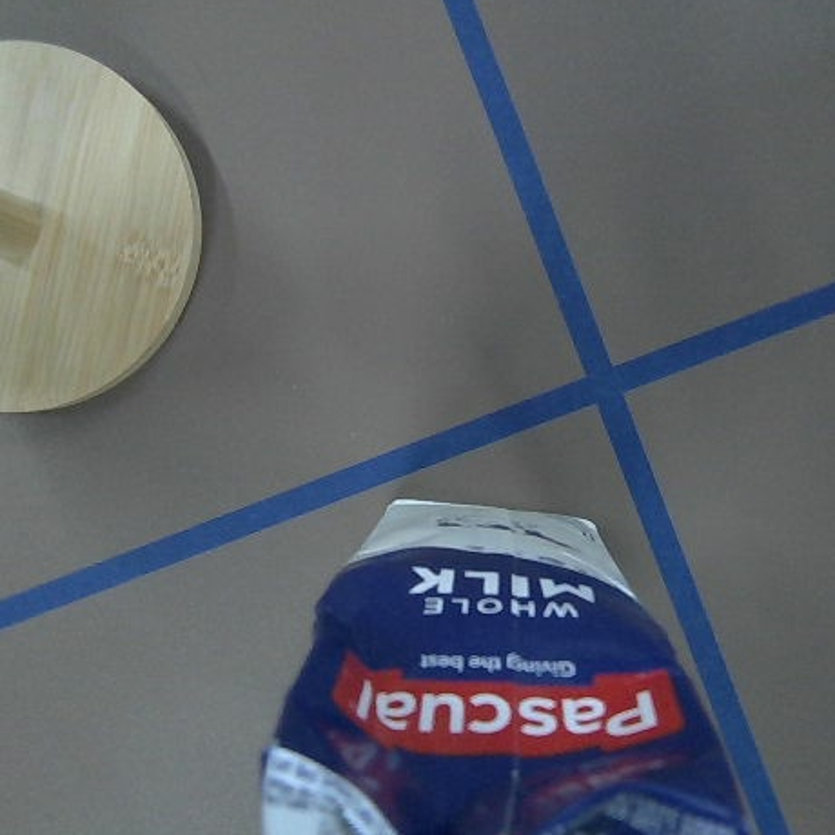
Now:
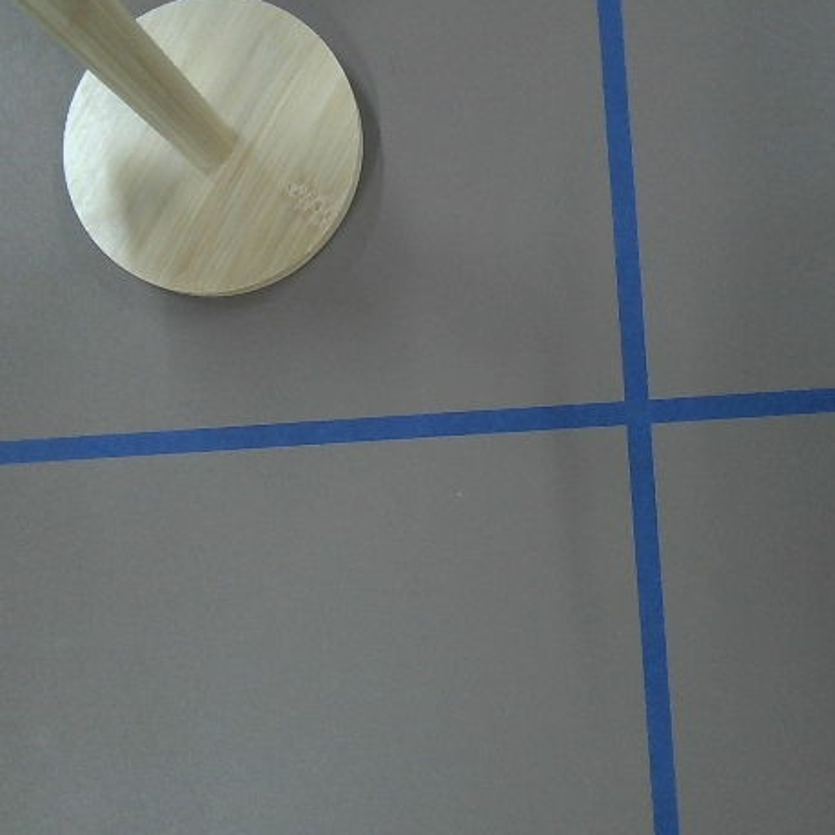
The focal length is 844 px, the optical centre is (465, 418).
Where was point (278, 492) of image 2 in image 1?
[226, 602]
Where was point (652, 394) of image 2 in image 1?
[615, 360]
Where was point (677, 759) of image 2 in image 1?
[765, 755]
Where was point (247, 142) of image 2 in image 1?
[56, 213]
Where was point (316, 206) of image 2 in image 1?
[161, 262]
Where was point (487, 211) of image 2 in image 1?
[362, 207]
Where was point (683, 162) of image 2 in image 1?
[568, 83]
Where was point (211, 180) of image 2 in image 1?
[27, 270]
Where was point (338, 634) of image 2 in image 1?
hidden
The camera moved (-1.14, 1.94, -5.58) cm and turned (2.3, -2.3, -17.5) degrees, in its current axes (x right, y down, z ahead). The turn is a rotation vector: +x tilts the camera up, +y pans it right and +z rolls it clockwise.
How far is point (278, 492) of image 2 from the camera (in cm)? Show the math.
Match in image 1: (226, 602)
Lens distortion: small
Corrected for the turn = (226, 602) rotated by (-2.3, 2.3, 17.5) degrees = (211, 560)
Disparity in y = 560 - 492 = 68 px
Pixels from centre = 560 - 418 = 142 px
Depth = (focal length · move down - pixels from centre · move ahead) / disparity = (844 · 1.94 - 142 · (-5.58)) / 68 = (1637.36 - (-792.36)) / 68 = 2429.72 / 68 = 35.7 cm
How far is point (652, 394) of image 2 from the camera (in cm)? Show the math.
Match in image 1: (615, 360)
Lens distortion: small
Corrected for the turn = (615, 360) rotated by (-2.3, 2.3, 17.5) degrees = (655, 446)
Disparity in y = 446 - 394 = 52 px
Pixels from centre = 446 - 418 = 28 px
Depth = (focal length · move down - pixels from centre · move ahead) / disparity = (844 · 1.94 - 28 · (-5.58)) / 52 = (1637.36 - (-156.24)) / 52 = 1793.6 / 52 = 34.5 cm
